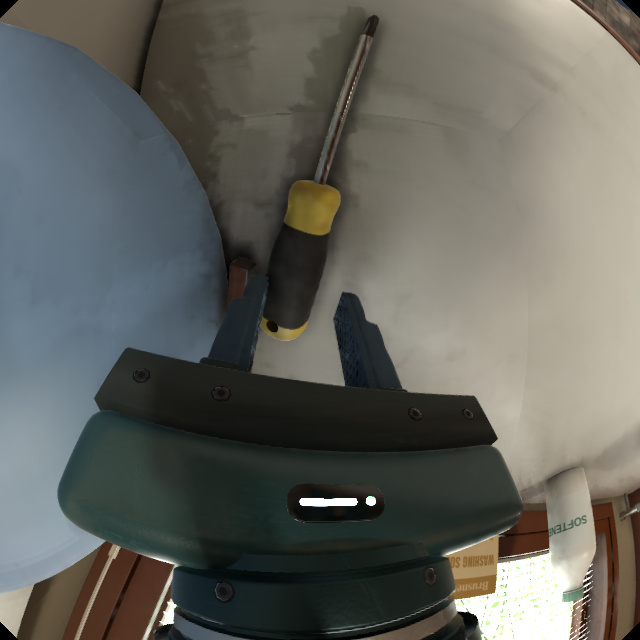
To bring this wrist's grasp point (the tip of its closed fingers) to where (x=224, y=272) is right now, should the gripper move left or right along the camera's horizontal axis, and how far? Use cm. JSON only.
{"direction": "left", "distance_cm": 5.6}

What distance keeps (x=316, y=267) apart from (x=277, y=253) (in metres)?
0.02

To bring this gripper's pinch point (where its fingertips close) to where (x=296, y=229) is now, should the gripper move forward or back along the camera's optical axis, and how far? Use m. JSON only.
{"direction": "back", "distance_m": 0.022}

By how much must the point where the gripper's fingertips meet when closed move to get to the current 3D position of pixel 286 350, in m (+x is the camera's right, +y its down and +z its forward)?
(-0.018, 0.038, 0.070)

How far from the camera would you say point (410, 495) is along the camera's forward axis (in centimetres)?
4.5

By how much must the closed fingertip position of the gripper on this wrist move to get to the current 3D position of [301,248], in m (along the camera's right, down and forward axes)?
(0.001, -0.025, -0.018)

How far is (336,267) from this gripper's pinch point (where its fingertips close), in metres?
0.03

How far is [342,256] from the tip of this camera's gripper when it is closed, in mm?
37

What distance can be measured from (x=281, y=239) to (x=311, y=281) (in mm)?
29

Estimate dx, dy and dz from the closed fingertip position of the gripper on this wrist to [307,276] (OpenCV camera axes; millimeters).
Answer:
(3, -11, -10)

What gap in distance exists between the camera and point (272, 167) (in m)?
0.14

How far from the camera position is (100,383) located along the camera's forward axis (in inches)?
3.89

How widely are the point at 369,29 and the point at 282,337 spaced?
0.608 feet

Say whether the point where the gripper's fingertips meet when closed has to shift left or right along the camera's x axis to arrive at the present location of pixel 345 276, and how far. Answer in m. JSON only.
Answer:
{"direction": "right", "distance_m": 0.026}

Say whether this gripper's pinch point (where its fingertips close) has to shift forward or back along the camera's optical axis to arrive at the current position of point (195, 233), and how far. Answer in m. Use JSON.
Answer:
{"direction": "back", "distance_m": 0.027}

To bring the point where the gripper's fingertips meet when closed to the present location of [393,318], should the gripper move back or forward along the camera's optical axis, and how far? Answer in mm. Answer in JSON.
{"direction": "forward", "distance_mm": 25}

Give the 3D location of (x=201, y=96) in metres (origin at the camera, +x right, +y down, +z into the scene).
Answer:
(-0.073, -0.138, 0.111)

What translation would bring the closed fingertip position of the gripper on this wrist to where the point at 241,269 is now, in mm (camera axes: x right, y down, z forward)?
(-41, -21, 14)

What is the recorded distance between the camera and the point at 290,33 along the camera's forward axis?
3.20 inches

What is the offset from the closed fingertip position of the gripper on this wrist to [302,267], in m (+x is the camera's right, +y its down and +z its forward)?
(0.001, -0.015, -0.014)
